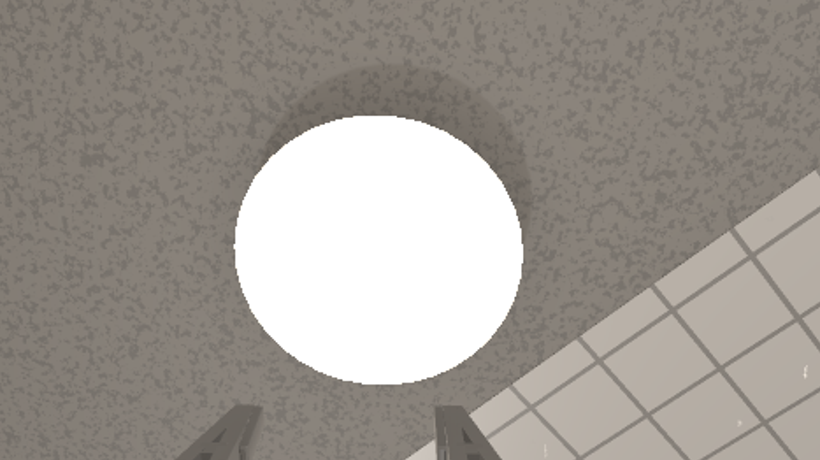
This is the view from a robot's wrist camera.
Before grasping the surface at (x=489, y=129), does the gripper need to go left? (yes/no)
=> No
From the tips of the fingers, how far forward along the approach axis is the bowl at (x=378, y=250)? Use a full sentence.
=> The approach-axis offset between the TCP and the bowl is 13.6 centimeters.
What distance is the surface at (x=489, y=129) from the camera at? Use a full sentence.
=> In camera coordinates, the surface at (x=489, y=129) has a depth of 25.4 centimeters.
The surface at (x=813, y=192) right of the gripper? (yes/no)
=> Yes
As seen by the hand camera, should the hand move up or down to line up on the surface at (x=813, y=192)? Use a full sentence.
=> In the wrist camera image, pointing straight at the surface at (x=813, y=192) requires the gripper to move up.
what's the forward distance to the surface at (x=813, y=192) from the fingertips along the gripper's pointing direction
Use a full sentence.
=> To be level with the surface at (x=813, y=192), the gripper must still advance 13.3 centimeters.
